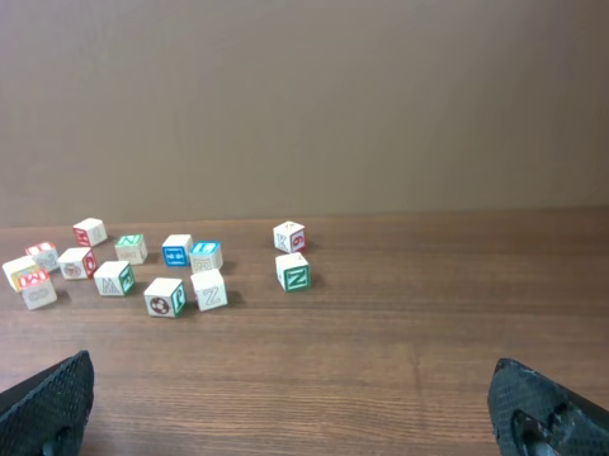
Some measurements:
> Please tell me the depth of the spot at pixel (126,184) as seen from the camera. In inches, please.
25.1 inches
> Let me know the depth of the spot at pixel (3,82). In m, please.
0.575 metres
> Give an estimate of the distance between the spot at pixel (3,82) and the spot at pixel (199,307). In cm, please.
46.2 centimetres
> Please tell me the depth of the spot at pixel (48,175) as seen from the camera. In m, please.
0.636 metres
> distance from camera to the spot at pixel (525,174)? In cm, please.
59.6 centimetres
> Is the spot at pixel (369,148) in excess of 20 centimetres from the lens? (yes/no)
Yes
